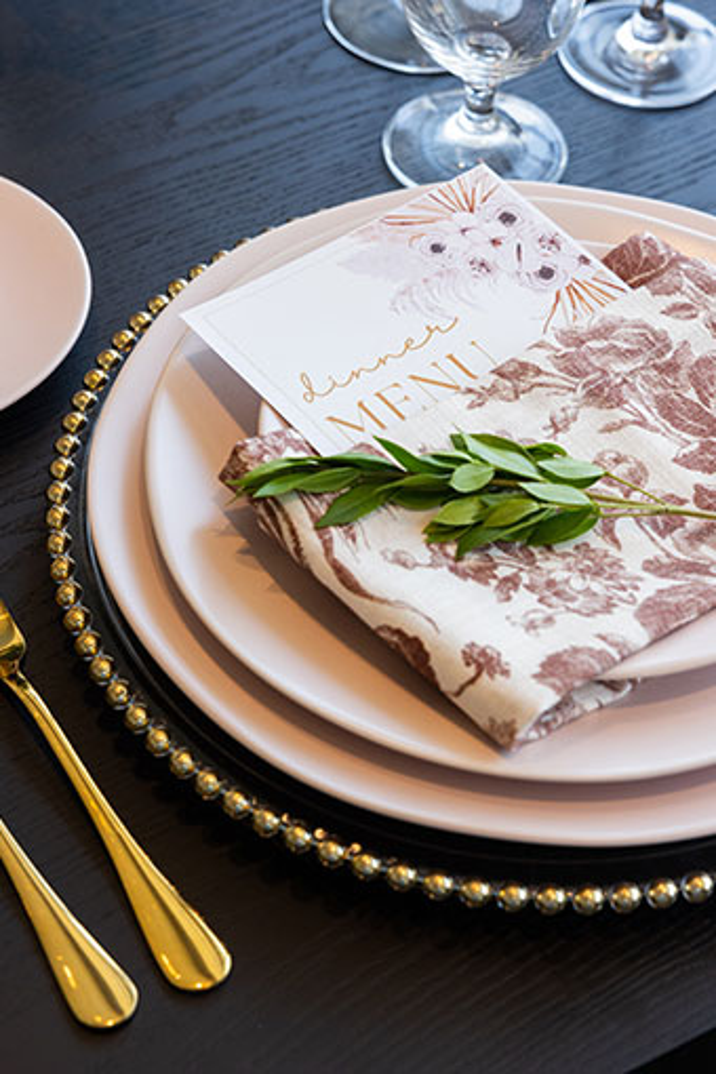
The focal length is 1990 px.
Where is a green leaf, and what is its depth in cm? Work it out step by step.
Pixel: (563, 527)
Edge pixels: (527, 542), (599, 514)
Apparent span = √((599 − 527)² + (542 − 514)²) = 77 px
Physical span ≈ 2.3 cm
Distance from the camera = focal length × physical span / apparent span = 1990 × 2.3 / 77 = 59.4 cm
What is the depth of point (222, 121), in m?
0.826
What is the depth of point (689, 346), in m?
0.650
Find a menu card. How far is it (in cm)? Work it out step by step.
Pixel: (403, 308)
Edge pixels: (239, 371), (580, 249)
Apparent span = √((580 − 239)² + (371 − 249)²) = 362 px
Physical span ≈ 12.2 cm
Distance from the camera = focal length × physical span / apparent span = 1990 × 12.2 / 362 = 67.1 cm
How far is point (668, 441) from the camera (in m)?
0.627
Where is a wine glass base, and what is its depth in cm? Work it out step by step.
Pixel: (466, 148)
Edge pixels: (384, 137), (565, 144)
Apparent span = √((565 − 384)² + (144 − 137)²) = 181 px
Physical span ≈ 7.4 cm
Distance from the camera = focal length × physical span / apparent span = 1990 × 7.4 / 181 = 81.4 cm
